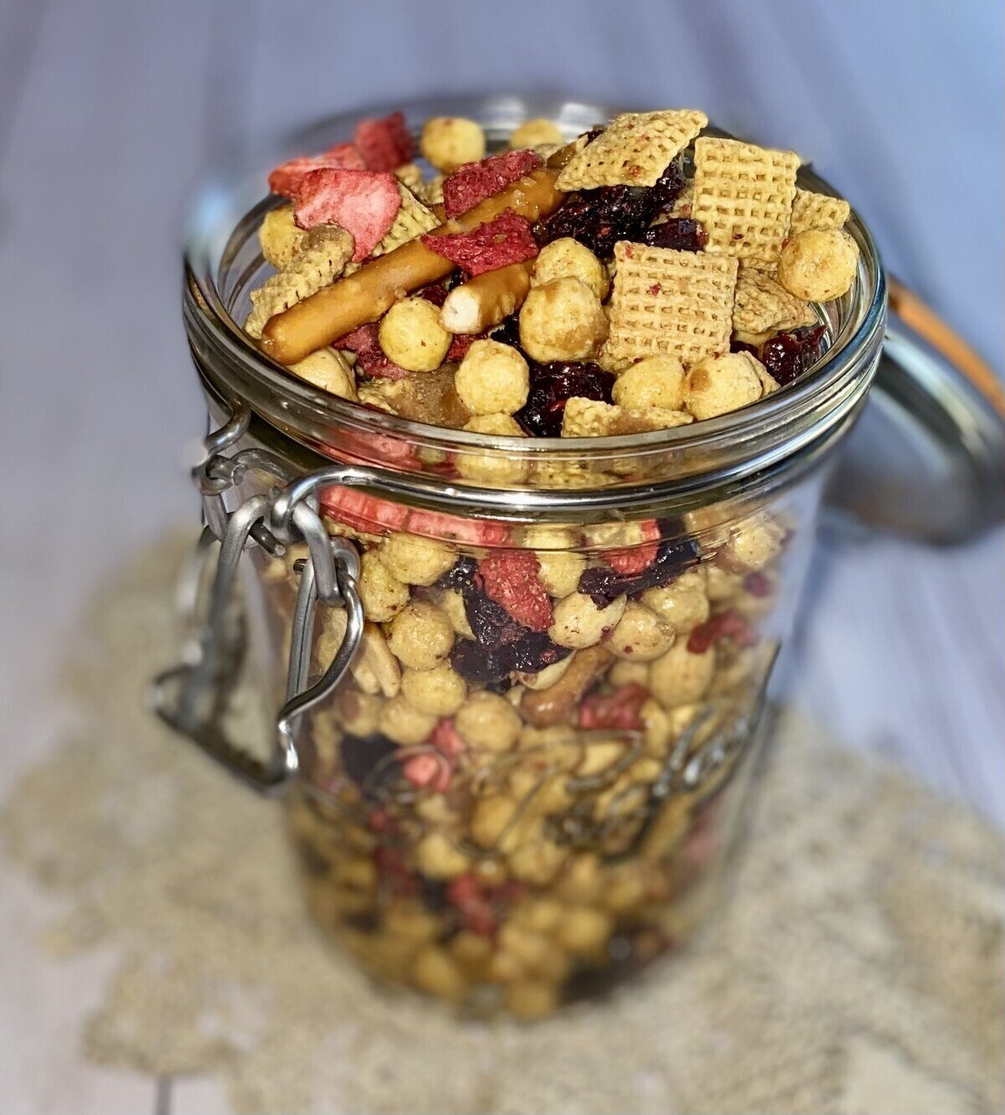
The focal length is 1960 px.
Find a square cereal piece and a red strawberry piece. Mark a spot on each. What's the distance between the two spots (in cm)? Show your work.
Square cereal piece: pixel (631, 150), depth: about 27.9 cm
Red strawberry piece: pixel (487, 245), depth: about 28.2 cm
Offset across the image: about 2.4 cm
Depth offset = 28.2 - 27.9 = 0.3 cm
Distance = sqrt(offset across the image^2 + depth offset^2) = sqrt(2.4^2 + 0.3^2) = 2.4 cm
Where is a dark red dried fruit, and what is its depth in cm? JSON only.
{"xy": [612, 212], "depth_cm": 28.4}
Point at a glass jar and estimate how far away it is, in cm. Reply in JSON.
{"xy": [499, 640], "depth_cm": 27.9}
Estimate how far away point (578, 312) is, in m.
0.27
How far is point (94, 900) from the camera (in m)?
0.36
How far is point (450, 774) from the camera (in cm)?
31.2
